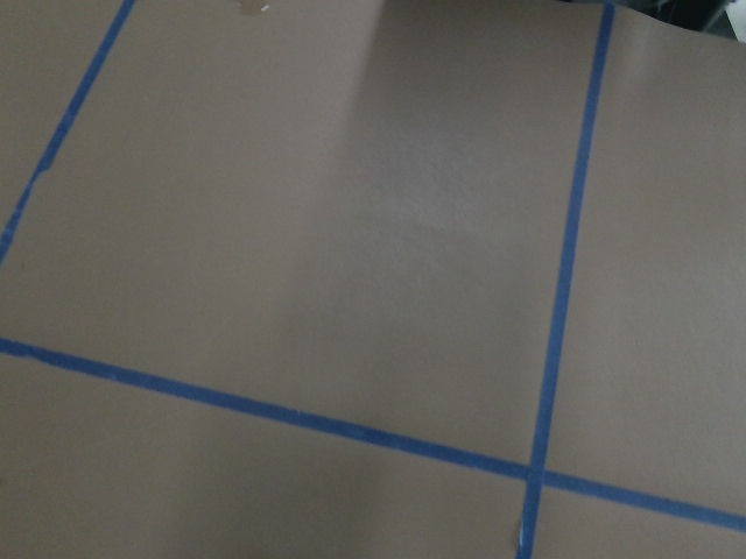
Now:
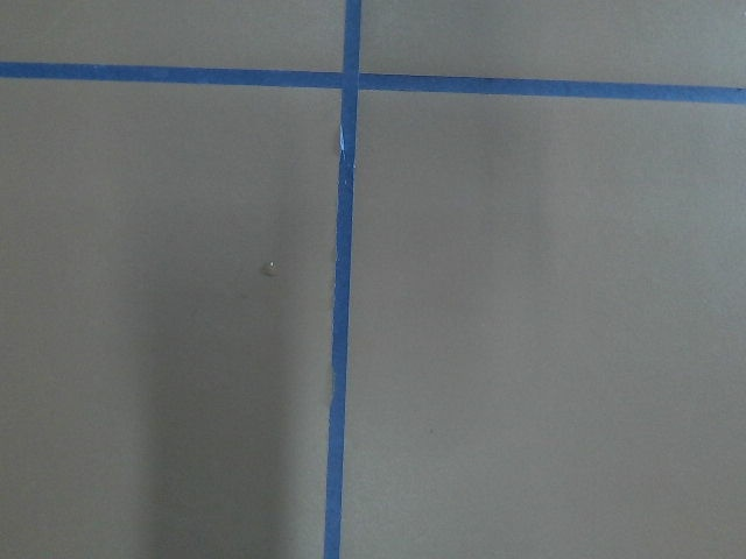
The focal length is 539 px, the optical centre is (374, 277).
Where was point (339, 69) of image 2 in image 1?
[527, 462]
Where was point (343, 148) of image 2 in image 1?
[521, 544]
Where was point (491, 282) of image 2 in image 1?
out of view
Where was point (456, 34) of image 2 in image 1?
[638, 450]
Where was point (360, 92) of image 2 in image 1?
[544, 488]
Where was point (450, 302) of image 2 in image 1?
out of view
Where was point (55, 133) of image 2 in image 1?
[249, 469]
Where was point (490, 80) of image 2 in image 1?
[667, 502]
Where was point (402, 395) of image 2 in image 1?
out of view
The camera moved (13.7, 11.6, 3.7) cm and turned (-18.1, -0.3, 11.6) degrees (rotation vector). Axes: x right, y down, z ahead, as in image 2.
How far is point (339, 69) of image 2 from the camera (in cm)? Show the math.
Same point in image 1: (527, 462)
Lens distortion: small
Corrected for the turn = (527, 462) rotated by (18.1, 0.3, -11.6) degrees = (539, 253)
Parallax in x = 539 - 339 = 200 px
Pixels from centre = 539 - 374 = 165 px
Depth = (focal length * move right - pixels from centre * move ahead) / parallax = (539 * 13.7 - 165 * 3.7) / 200 = (7384.3 - 610.5) / 200 = 6773.8 / 200 = 33.9 cm
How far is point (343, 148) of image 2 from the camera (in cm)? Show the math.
Same point in image 1: (521, 544)
Lens distortion: small
Corrected for the turn = (521, 544) rotated by (18.1, 0.3, -11.6) degrees = (541, 325)
Parallax in x = 541 - 343 = 198 px
Pixels from centre = 541 - 374 = 167 px
Depth = (focal length * move right - pixels from centre * move ahead) / parallax = (539 * 13.7 - 167 * 3.7) / 198 = (7384.3 - 617.9) / 198 = 6766.4 / 198 = 34.2 cm
